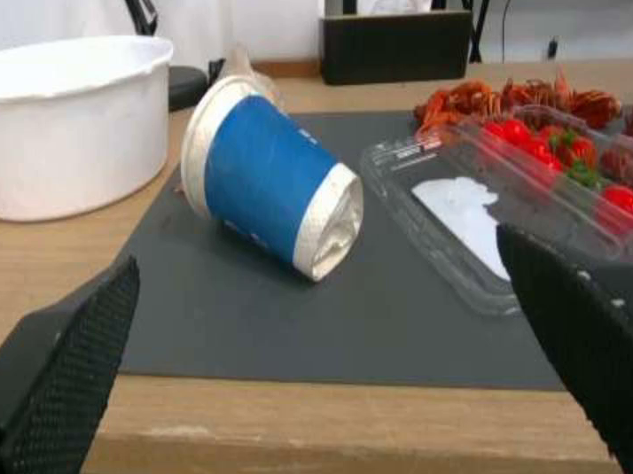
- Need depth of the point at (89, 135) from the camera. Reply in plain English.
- Along the camera's viewing axis, the point at (89, 135) is 13.3 inches out.
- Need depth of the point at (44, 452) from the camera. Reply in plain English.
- Along the camera's viewing axis, the point at (44, 452) is 2.8 inches out.
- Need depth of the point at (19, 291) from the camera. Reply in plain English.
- Along the camera's viewing axis, the point at (19, 291) is 11.2 inches out.
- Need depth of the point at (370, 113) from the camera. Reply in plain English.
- Along the camera's viewing axis, the point at (370, 113) is 22.3 inches out.
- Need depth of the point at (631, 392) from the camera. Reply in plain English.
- Along the camera's viewing axis, the point at (631, 392) is 3.2 inches out.
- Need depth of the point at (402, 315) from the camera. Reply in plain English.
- Along the camera's viewing axis, the point at (402, 315) is 10.4 inches out.
